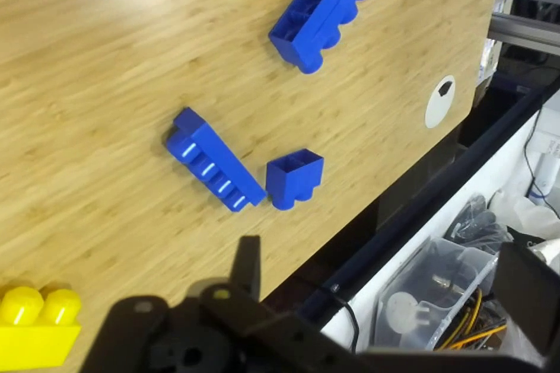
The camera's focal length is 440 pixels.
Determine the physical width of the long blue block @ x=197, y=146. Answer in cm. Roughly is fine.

4 cm.

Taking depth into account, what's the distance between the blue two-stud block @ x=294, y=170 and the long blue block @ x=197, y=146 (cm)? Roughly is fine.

15 cm.

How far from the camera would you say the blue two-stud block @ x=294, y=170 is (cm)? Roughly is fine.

49 cm.

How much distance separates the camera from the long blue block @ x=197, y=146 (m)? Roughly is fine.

0.37 m.

